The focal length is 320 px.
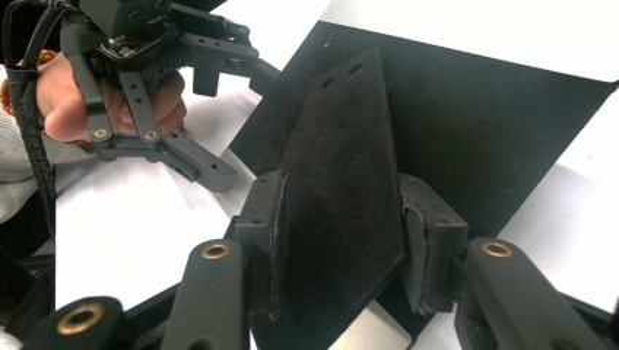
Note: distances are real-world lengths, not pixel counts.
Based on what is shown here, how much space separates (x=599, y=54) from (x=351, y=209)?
17.9 cm

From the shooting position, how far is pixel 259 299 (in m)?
0.071

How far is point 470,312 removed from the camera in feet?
0.209

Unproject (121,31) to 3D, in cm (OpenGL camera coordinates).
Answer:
(-10.7, 8.2, -18.0)

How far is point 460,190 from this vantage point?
0.312 ft

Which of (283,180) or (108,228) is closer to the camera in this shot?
(283,180)

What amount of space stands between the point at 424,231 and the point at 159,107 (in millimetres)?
203

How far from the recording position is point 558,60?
0.582 ft

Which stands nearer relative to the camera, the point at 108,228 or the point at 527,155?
the point at 527,155

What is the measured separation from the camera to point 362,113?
12.2 centimetres

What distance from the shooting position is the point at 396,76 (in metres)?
0.145

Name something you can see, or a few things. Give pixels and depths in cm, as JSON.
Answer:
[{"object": "strip", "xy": [343, 166], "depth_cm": 10.7}]

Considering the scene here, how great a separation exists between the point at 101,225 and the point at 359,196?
0.216 metres

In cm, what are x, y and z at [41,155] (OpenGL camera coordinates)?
(-20.7, 1.5, -24.4)

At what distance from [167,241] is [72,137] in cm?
7.8

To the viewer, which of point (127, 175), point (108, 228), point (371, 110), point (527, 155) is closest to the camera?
point (527, 155)

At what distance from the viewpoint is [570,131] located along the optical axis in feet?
0.274

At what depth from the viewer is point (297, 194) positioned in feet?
0.383
